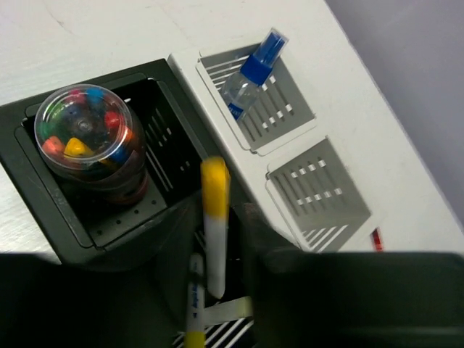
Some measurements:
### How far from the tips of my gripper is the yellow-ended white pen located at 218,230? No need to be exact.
2 cm.

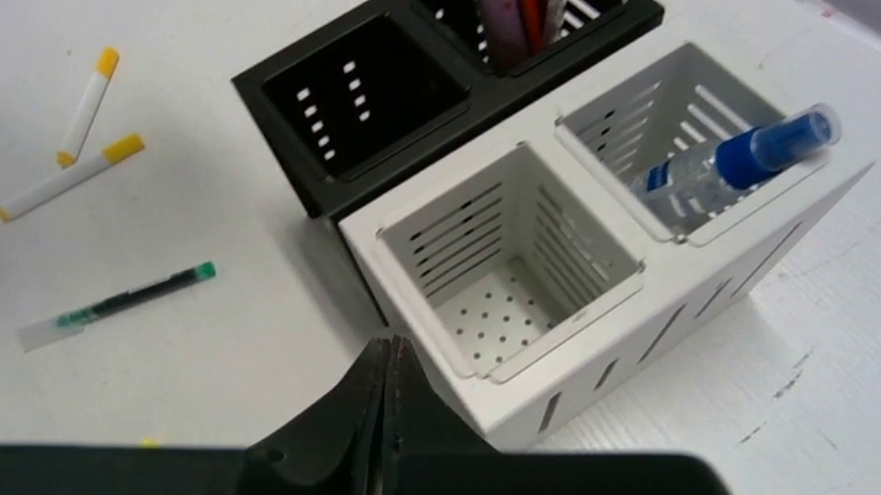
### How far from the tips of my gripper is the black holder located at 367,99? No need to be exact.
24 cm.

